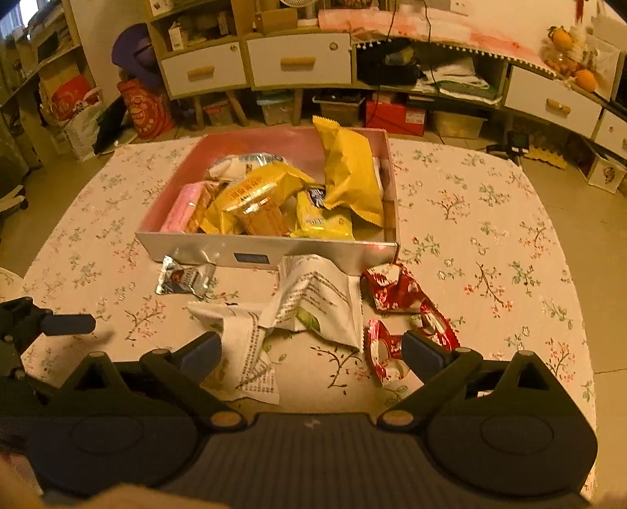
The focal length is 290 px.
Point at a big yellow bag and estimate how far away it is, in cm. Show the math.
Location: (351, 172)
Endpoints: (324, 174), (375, 168)
Size in the image = sqrt((375 - 324)^2 + (174 - 168)^2) = 51 px
Real size: about 5.0 cm
Depth = focal length * real size / size in the image = 290 * 5.0 / 51 = 28.4 cm
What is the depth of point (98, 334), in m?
0.248
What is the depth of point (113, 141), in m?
1.293
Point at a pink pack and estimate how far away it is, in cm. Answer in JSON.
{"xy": [180, 212], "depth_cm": 28.8}
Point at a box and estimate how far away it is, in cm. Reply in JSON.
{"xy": [274, 253], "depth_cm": 25.0}
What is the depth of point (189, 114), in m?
1.126
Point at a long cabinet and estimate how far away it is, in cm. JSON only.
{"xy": [298, 63], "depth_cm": 84.7}
